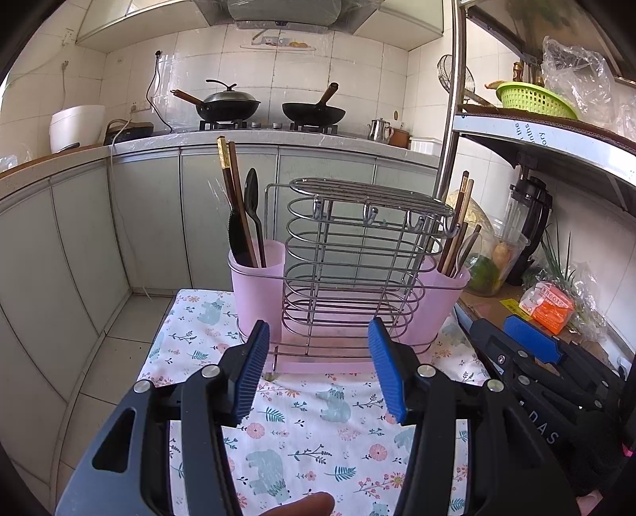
[INFO] more distant of the point at (281, 92) / the point at (245, 97): The point at (281, 92).
[INFO] depth reading for the point at (322, 58): 109.5cm.
[INFO] the point at (116, 232) camera range: 84.7cm.
[INFO] depth at the point at (214, 276): 106.0cm.
[INFO] the point at (512, 216) → the point at (322, 58) length: 134.9cm.
